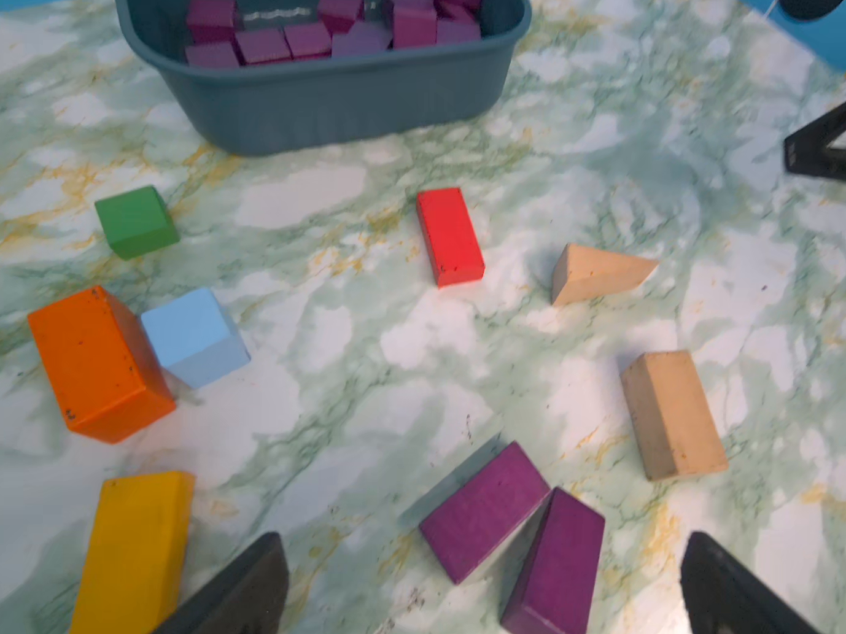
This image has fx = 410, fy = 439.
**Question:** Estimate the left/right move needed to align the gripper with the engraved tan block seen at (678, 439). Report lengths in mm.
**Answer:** right 101 mm

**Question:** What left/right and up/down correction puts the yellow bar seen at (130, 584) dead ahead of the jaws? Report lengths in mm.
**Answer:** left 134 mm, then down 69 mm

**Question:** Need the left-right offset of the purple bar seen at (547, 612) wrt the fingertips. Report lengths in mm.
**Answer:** right 30 mm

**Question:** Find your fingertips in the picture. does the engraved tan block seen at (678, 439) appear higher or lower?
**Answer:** higher

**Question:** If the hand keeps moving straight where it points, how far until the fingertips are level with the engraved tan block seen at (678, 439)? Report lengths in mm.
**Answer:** about 95 mm

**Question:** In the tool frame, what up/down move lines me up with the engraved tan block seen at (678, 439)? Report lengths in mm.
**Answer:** down 54 mm

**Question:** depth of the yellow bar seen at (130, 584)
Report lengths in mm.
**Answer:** about 159 mm

